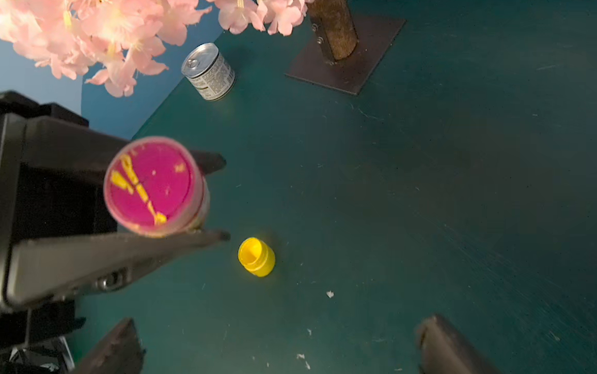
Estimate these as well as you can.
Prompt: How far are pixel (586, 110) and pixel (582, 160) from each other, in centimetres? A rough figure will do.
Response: 6 cm

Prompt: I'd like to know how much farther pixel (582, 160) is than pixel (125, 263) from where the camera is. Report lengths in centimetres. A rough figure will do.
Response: 20 cm

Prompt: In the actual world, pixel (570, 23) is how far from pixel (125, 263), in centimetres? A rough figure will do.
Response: 52 cm

